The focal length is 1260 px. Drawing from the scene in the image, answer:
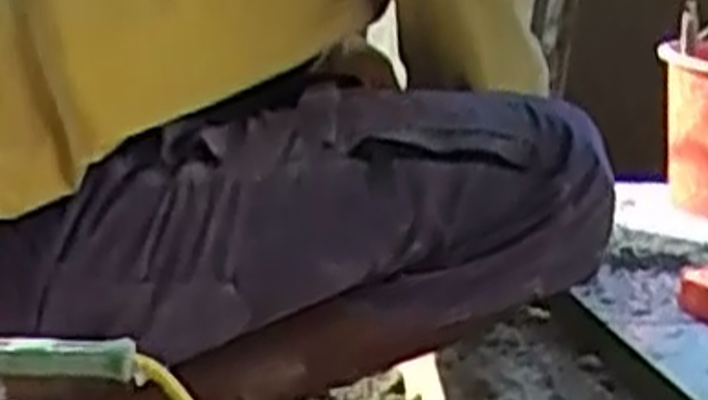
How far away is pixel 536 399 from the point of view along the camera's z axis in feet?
3.625

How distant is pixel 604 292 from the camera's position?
1.286 m

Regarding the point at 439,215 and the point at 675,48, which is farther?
the point at 675,48

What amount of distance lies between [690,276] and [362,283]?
0.534 metres

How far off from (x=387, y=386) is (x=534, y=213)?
514mm

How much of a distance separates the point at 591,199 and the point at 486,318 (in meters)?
0.110

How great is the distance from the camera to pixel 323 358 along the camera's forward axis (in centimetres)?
89.4

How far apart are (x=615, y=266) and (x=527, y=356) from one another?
225 mm

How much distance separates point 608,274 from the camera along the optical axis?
1313 millimetres

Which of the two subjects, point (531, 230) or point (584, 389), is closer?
point (531, 230)

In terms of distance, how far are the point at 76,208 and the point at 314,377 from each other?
0.701ft

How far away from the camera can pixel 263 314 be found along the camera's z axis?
869mm

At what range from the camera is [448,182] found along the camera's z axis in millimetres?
827

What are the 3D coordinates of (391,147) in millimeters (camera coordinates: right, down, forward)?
(26, -35, 855)

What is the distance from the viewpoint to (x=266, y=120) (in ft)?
2.977

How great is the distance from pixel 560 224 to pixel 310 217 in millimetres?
169

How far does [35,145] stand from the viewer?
2.691 ft

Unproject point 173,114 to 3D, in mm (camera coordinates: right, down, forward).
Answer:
(-119, -56, 839)

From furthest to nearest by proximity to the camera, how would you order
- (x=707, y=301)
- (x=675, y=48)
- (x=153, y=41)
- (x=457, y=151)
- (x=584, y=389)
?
(x=675, y=48) → (x=707, y=301) → (x=584, y=389) → (x=457, y=151) → (x=153, y=41)

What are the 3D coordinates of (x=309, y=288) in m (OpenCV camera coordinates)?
(-0.031, 0.061, 0.868)

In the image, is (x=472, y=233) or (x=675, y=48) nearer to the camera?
(x=472, y=233)

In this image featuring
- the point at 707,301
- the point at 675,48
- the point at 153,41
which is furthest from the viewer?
the point at 675,48

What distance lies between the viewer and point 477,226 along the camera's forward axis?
852mm
